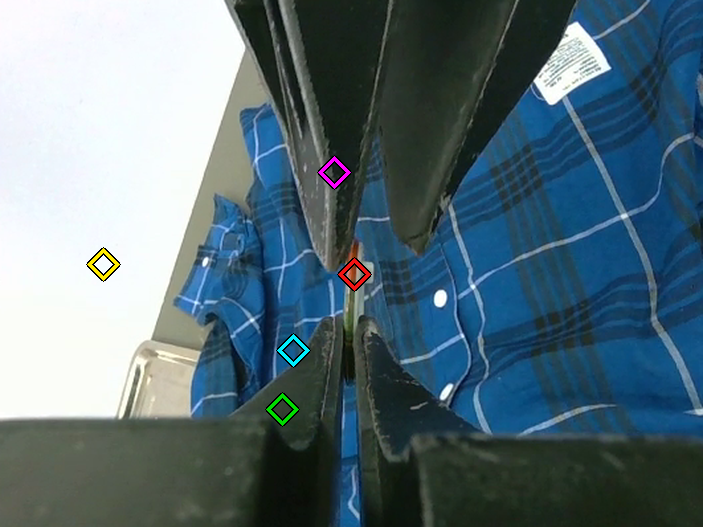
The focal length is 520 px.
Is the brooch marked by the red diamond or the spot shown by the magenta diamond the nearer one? spot shown by the magenta diamond
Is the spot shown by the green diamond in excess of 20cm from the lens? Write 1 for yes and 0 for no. 0
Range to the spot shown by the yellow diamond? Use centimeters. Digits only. 65.9
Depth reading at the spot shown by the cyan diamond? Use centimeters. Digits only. 46.5
